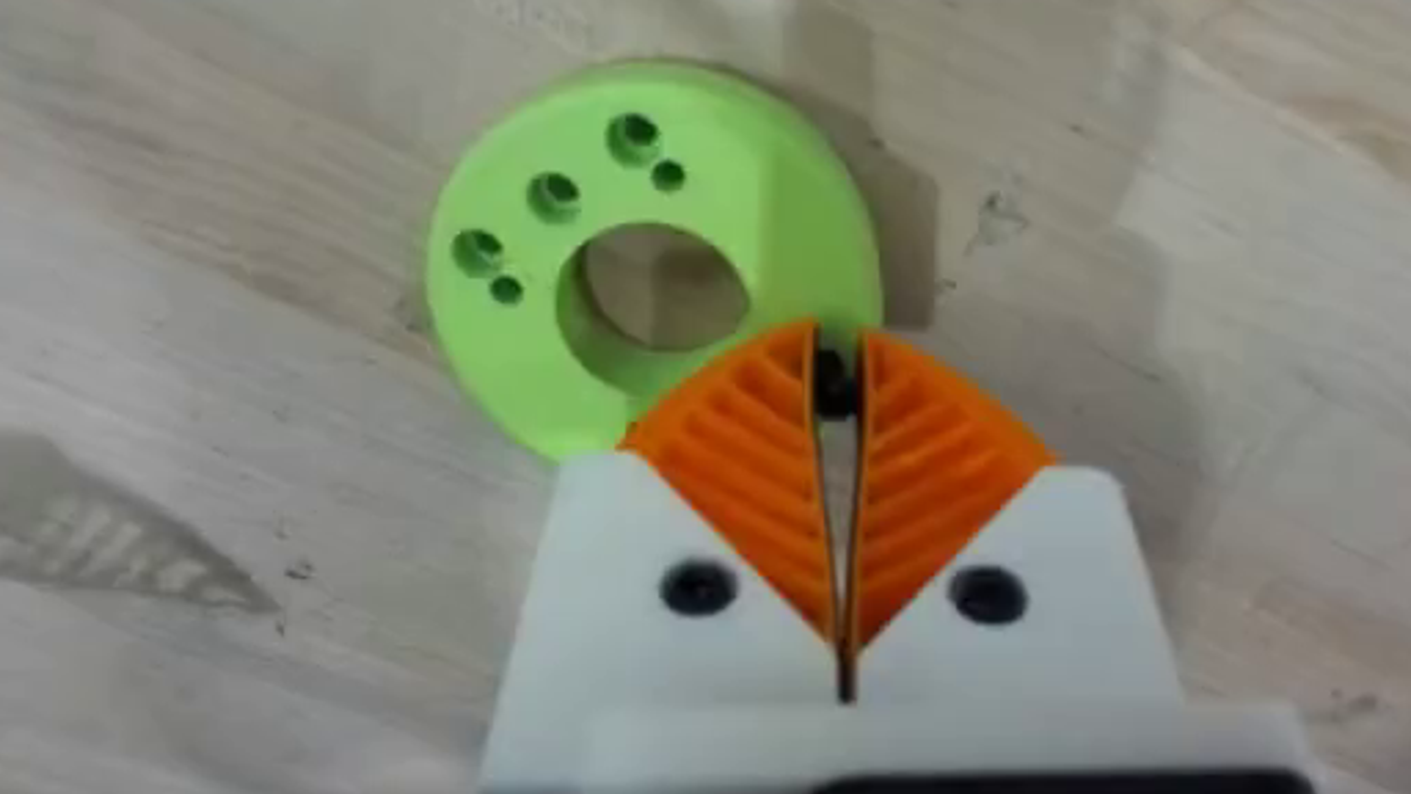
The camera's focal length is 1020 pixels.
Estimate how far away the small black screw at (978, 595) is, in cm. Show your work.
Physical span ≈ 1.1 cm
Edge pixels: (949, 595), (1026, 595)
Span in the image = 1026 - 949 = 77 px
Distance = focal length · physical span / span in the image = 1020 · 1.1 / 77 = 14.6 cm
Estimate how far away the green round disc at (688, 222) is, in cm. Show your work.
Physical span ≈ 8.3 cm
Edge pixels: (436, 324), (838, 163)
Span in the image = √((838 - 436)² + (324 - 163)²) = 433 px
Distance = focal length · physical span / span in the image = 1020 · 8.3 / 433 = 19.6 cm
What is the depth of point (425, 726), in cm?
27.2
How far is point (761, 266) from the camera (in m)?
0.193
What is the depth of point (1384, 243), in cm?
21.0
